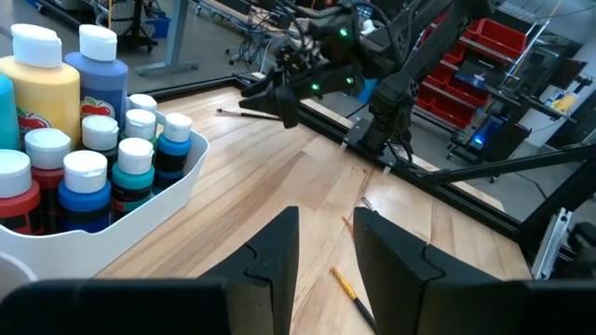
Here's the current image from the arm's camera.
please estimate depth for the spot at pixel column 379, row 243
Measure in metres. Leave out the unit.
0.078
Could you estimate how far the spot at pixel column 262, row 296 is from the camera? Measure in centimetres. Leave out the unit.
5.3
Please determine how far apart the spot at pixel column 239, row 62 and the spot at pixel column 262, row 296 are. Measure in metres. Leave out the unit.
3.797
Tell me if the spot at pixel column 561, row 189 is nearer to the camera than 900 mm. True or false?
True.
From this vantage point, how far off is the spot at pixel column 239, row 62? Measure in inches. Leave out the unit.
139.8
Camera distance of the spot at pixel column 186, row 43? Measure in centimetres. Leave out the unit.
349.6
